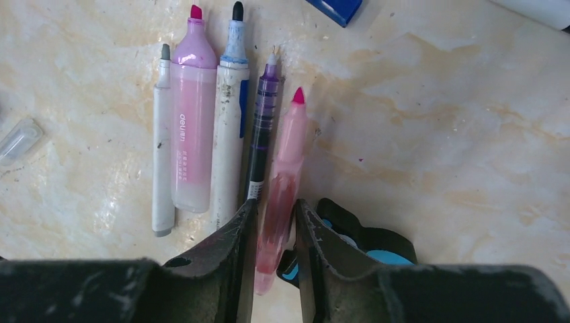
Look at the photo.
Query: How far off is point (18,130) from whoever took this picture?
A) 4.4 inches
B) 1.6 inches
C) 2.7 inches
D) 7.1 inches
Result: D
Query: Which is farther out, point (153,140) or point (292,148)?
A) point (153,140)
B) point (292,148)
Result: A
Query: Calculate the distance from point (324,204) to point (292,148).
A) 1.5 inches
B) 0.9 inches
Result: A
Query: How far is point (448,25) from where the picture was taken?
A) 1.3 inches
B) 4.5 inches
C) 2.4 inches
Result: B
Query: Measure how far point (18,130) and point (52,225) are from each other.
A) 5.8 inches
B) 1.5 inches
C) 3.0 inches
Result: C
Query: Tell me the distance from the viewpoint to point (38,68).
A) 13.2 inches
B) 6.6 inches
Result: B
